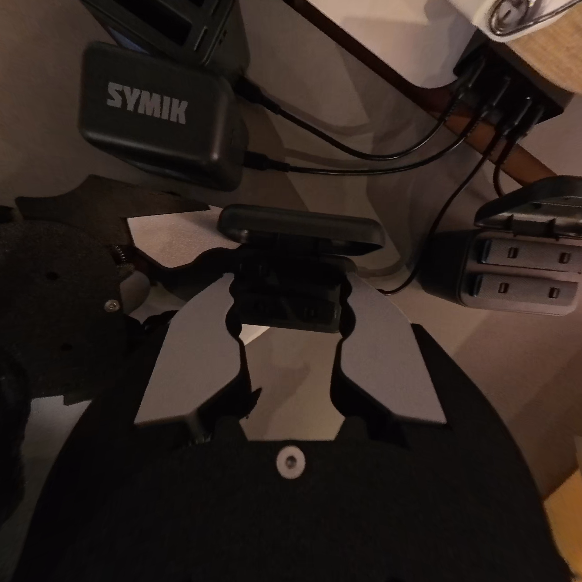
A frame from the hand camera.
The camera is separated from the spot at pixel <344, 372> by 7.2 cm.
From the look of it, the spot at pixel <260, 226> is 10.2 cm from the camera.
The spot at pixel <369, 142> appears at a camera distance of 17.7 cm.
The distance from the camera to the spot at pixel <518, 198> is 11.4 cm.
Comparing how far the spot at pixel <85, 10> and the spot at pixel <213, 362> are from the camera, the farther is the spot at pixel <85, 10>.
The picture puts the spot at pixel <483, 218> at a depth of 13.5 cm.
